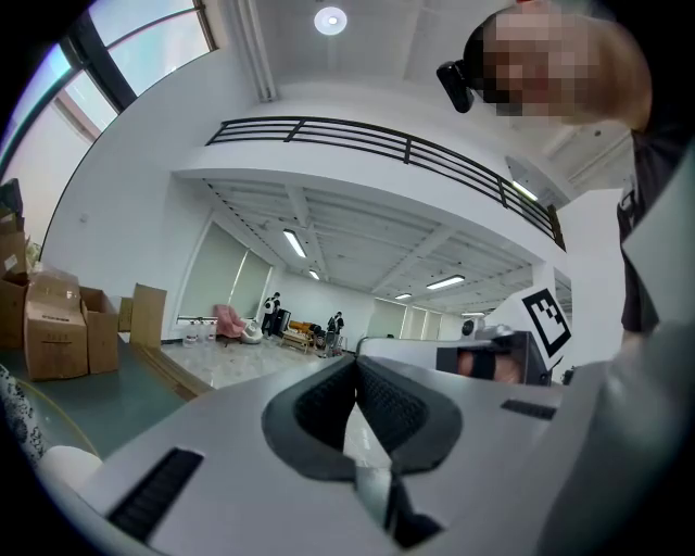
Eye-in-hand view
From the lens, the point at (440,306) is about 6.791 m away.
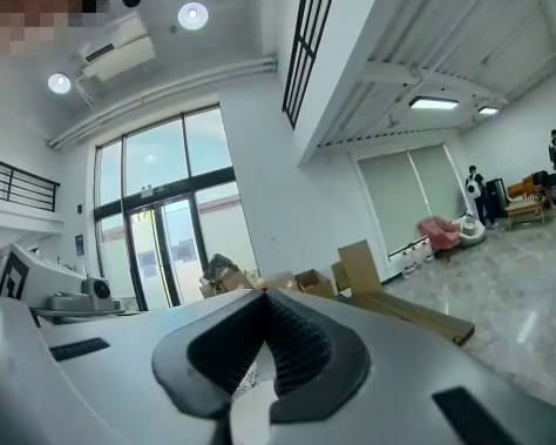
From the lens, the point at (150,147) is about 3.219 m away.
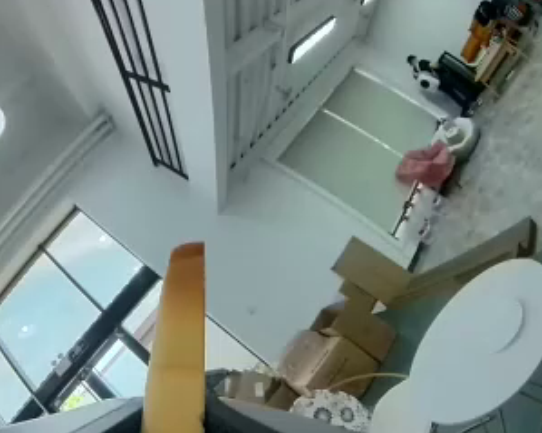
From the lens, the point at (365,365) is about 2.209 m away.
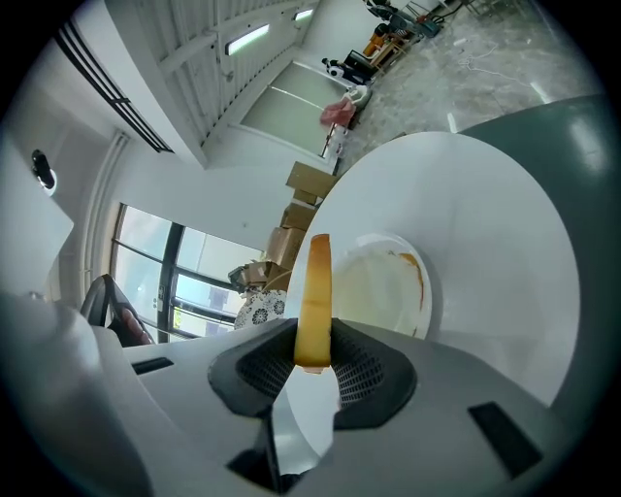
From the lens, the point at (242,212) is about 2.643 m away.
